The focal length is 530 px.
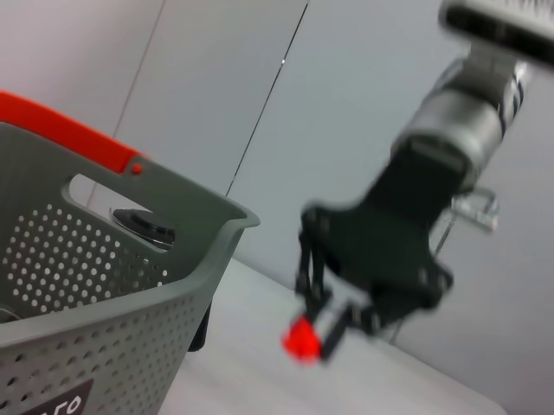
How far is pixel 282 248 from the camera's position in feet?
3.090

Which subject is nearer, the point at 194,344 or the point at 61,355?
the point at 61,355

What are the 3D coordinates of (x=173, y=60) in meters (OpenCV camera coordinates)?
(-0.184, -0.283, 0.998)

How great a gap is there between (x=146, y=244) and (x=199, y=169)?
57.7cm

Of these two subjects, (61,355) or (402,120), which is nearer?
(61,355)

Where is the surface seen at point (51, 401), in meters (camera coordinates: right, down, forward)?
(-0.093, 0.081, 0.226)

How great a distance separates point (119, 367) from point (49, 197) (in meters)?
0.226

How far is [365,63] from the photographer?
875 millimetres

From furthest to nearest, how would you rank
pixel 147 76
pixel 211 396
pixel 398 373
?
pixel 147 76 → pixel 398 373 → pixel 211 396

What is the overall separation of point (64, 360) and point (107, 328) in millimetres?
24

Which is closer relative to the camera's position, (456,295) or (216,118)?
(456,295)

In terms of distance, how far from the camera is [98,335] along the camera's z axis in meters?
0.235

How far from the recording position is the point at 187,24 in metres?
0.986

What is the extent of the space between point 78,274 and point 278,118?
1.872 ft

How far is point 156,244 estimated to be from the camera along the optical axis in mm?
494

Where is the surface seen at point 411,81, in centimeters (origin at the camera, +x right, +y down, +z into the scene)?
(22.3, -20.7, 84.7)

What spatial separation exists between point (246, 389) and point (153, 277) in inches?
7.32

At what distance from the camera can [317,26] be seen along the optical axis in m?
0.904

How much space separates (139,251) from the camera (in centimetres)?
42.3

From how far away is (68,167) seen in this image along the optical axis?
443mm

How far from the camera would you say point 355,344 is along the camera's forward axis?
0.797 metres

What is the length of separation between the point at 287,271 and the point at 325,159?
8.25 inches

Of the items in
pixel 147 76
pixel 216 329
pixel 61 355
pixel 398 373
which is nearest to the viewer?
pixel 61 355
